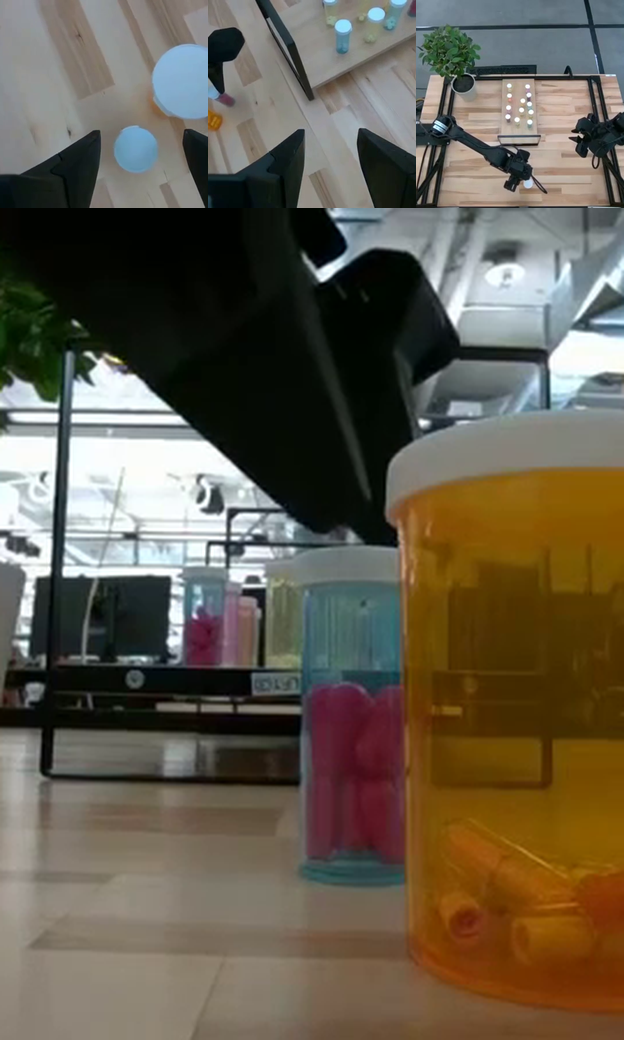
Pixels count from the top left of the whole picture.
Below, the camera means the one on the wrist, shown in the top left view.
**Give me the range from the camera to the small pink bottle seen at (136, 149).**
approx. 11.0 cm

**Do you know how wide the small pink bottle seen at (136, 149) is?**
approx. 2.7 cm

